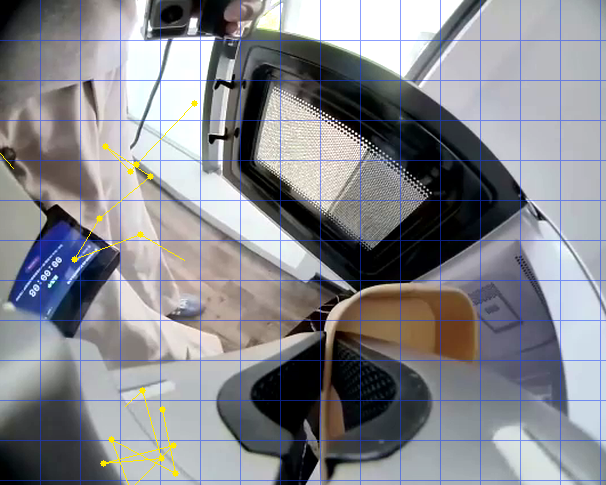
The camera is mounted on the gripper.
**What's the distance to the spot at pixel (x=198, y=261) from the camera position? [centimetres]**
Looks like 86.7 centimetres.

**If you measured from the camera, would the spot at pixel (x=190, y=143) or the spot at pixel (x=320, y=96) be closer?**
It looks like the spot at pixel (x=320, y=96) is nearer.

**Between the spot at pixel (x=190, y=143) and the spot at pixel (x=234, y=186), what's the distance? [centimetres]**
That's roughly 126.3 centimetres.

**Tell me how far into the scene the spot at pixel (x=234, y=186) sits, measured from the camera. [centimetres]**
It's about 29.4 centimetres away.

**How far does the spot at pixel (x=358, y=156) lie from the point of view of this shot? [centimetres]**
Close to 16.0 centimetres.

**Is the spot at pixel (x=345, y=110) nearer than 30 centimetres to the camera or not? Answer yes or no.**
yes

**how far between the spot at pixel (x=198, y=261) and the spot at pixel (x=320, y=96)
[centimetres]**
About 95.8 centimetres, straight-line.

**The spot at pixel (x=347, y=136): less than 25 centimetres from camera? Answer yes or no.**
yes

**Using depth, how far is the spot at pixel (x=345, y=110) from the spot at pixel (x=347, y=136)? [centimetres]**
Roughly 2.6 centimetres in a straight line.

